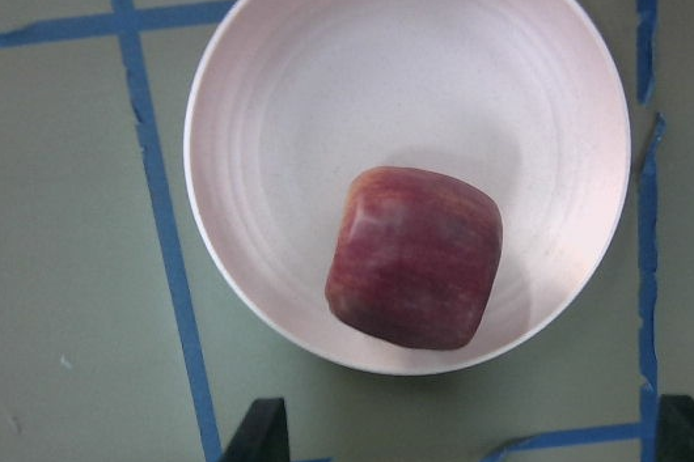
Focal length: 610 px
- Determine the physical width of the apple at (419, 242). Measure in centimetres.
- 6.1cm wide.
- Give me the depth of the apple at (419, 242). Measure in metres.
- Its depth is about 0.228m.
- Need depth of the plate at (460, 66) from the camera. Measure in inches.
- Roughly 11.0in.
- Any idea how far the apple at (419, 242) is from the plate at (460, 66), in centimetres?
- Estimated: 9.9cm.
